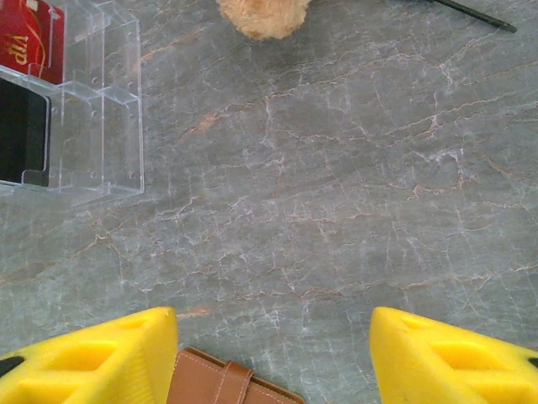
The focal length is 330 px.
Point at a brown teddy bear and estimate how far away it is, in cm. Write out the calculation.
Location: (261, 18)
Endpoints: (229, 20), (303, 20)
Apparent size = 303 − 229 = 74 px
Physical size ≈ 5.1 cm
Distance from the camera = focal length × physical size ÷ apparent size = 330 × 5.1 ÷ 74 = 22.7 cm
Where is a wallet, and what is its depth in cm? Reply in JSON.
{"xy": [203, 379], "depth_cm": 24.8}
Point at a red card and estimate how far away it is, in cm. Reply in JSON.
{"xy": [29, 52], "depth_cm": 28.6}
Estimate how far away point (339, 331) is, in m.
0.24
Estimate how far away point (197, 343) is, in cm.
26.9
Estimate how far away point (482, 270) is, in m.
0.23
